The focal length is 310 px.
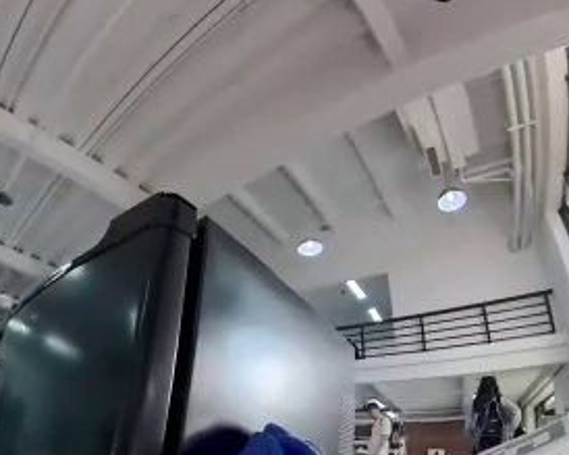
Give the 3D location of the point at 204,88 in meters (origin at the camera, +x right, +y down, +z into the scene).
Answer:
(-0.419, -0.858, 1.958)

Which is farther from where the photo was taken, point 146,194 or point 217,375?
point 146,194

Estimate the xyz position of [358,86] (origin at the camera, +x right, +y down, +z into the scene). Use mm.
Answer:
(415, -744, 1841)

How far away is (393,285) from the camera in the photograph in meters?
5.087

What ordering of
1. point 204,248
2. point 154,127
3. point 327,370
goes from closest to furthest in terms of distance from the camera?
point 204,248
point 327,370
point 154,127

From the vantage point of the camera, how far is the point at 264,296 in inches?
11.20

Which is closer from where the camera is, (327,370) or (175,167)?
(327,370)

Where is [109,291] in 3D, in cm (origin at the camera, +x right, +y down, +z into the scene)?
(-12.0, 4.0, 19.6)

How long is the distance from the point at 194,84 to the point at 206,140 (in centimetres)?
42.7

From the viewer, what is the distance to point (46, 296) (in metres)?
0.263

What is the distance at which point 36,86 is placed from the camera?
5.415ft

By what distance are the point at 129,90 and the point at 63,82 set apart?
16.60 inches

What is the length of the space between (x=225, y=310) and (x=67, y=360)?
13.1 centimetres

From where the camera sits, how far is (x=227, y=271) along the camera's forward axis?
0.243 m

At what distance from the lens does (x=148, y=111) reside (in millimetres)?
2001

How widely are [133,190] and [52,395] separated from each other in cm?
250.9

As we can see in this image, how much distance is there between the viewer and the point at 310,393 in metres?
0.309

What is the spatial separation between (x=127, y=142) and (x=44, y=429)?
2326 mm

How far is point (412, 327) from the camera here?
17.351ft

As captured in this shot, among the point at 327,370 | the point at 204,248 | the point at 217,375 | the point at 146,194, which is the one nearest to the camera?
the point at 217,375

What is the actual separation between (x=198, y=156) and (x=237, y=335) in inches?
87.94

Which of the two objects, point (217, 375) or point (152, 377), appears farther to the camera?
point (217, 375)

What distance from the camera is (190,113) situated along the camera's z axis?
207.5 cm
